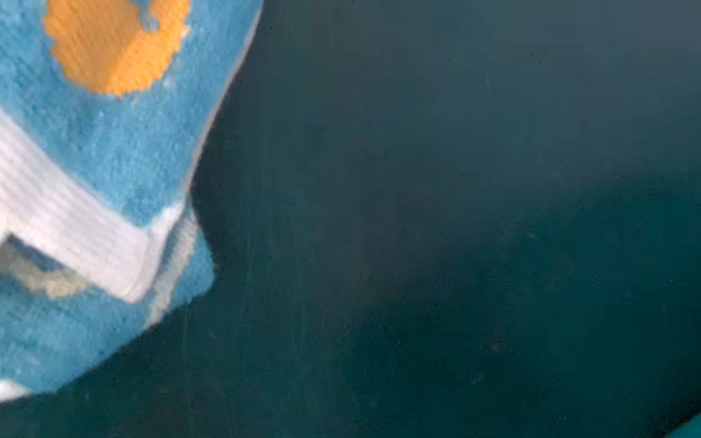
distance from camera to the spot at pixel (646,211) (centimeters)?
23.5 cm
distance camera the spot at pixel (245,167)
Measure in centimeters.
15.2 cm
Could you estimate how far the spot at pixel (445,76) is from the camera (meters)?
0.187 m
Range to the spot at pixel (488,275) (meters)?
0.198 m
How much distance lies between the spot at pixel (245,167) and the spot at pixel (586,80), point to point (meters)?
0.124 m
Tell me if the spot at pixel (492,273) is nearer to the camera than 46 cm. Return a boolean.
True
